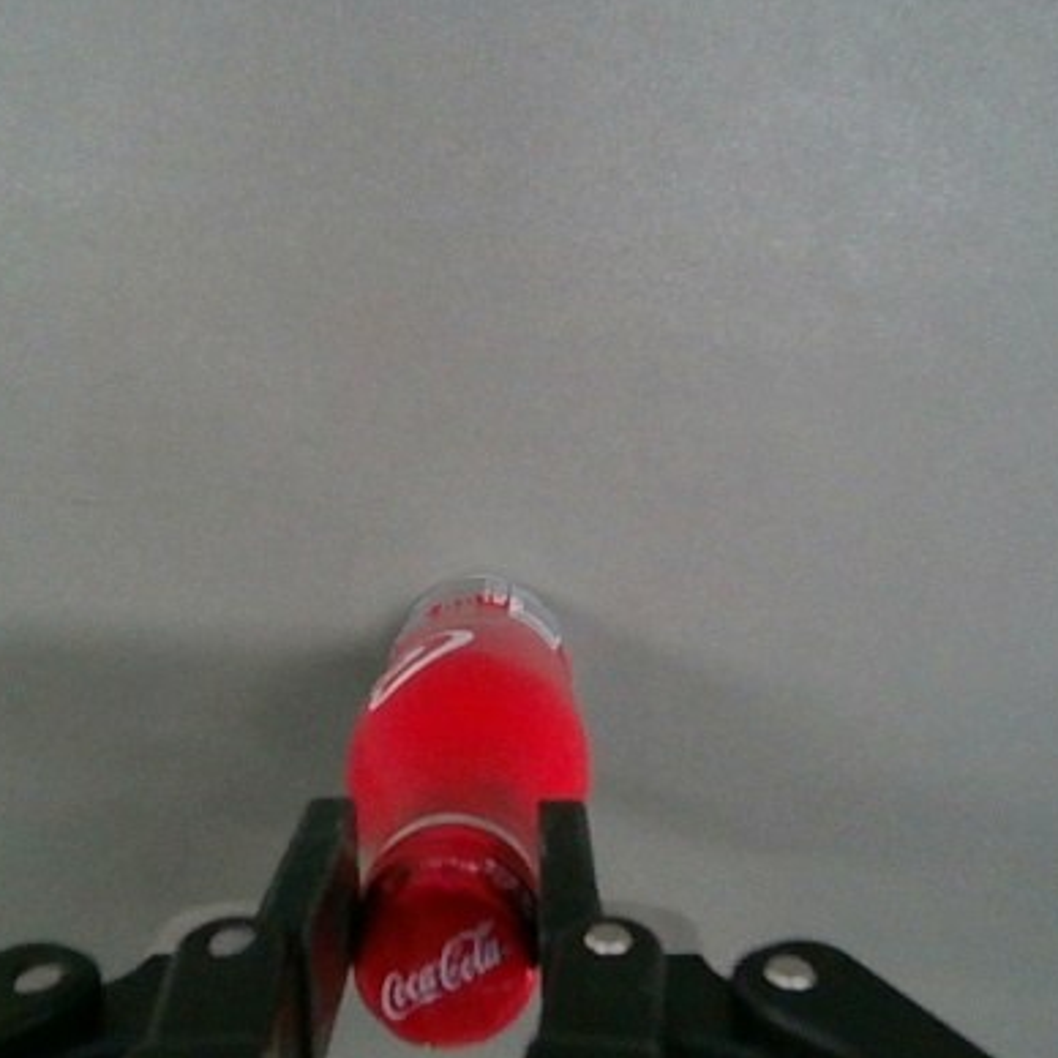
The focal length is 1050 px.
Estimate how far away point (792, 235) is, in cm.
31.7
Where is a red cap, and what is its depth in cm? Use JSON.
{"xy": [445, 961], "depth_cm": 13.4}
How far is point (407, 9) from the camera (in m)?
0.311
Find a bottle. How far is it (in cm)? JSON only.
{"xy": [470, 734], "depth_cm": 18.3}
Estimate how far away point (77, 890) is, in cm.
33.6
